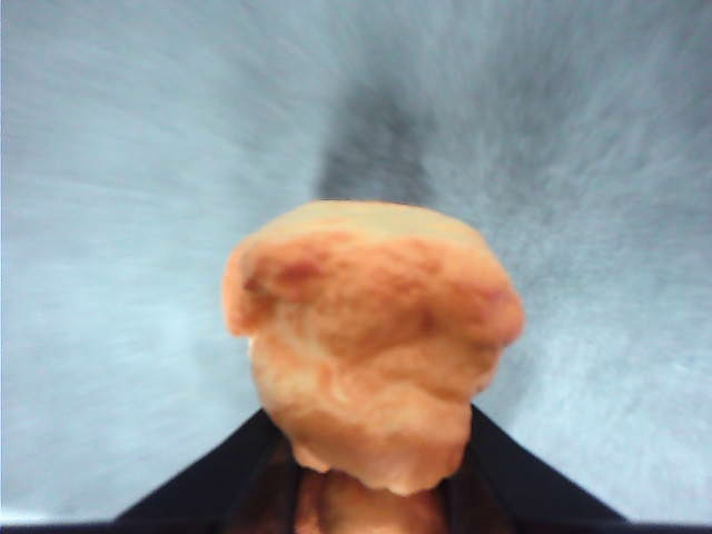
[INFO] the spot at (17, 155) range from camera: 13.3 cm
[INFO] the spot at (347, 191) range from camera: 12.6 cm
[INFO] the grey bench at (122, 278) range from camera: 14.5 cm
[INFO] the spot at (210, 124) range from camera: 12.3 cm
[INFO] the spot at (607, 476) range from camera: 15.2 cm
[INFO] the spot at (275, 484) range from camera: 8.6 cm
